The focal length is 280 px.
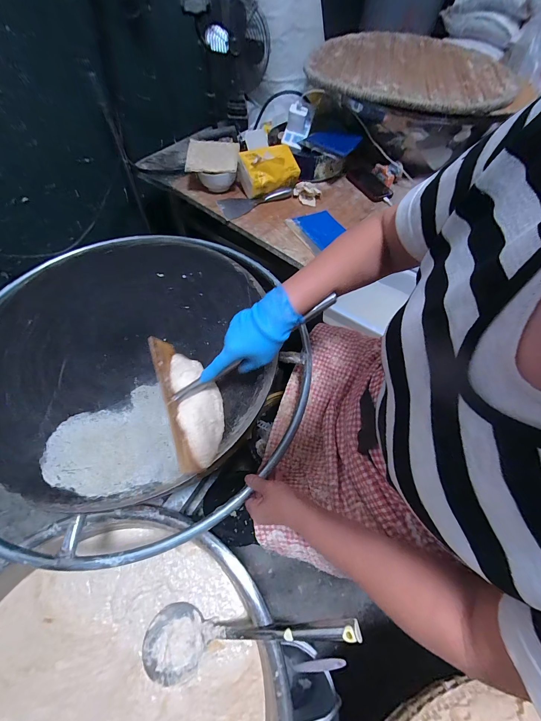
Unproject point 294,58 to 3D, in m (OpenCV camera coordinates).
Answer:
(0.082, -1.015, 0.930)

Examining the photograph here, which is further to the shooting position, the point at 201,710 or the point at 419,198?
the point at 201,710

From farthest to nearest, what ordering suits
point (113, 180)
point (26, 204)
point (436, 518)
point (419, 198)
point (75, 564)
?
point (113, 180) → point (26, 204) → point (75, 564) → point (419, 198) → point (436, 518)

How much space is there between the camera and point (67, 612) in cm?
51.5

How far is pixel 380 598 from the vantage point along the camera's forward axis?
297 mm

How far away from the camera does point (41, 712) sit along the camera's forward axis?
0.446 metres

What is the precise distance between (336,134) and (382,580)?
1.063 metres

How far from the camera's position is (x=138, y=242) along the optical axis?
27.32 inches

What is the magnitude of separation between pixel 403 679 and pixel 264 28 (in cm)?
175.6

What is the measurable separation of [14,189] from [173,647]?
3.951ft

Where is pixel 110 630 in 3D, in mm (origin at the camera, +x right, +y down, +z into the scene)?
(-290, 489, 501)

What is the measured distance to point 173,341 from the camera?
532 millimetres

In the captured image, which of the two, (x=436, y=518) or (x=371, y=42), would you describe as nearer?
(x=436, y=518)

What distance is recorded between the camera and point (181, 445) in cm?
40.9

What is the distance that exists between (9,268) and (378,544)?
3.738 feet

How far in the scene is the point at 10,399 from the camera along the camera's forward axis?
18.29 inches

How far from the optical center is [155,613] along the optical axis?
0.514m

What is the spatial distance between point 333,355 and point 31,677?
780 mm

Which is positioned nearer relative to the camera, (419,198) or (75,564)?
(419,198)

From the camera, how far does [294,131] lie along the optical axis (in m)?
0.870

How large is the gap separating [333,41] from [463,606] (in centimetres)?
142.8

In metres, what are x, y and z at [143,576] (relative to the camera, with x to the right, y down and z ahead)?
(-0.247, 0.422, 0.539)

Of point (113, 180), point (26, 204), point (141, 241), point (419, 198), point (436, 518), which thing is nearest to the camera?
point (436, 518)
